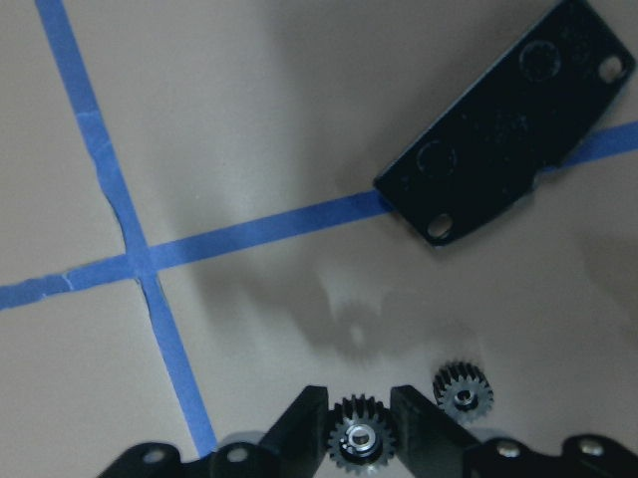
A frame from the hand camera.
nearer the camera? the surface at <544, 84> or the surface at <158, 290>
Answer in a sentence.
That's the surface at <544, 84>.

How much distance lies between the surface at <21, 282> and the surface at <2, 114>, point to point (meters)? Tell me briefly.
Best guess: 0.066m.

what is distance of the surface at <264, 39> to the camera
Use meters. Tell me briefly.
Looks like 0.159m.

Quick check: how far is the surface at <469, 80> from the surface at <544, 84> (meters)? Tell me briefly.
Just about 0.024m.

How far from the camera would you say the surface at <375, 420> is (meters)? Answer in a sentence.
It's about 0.144m away.

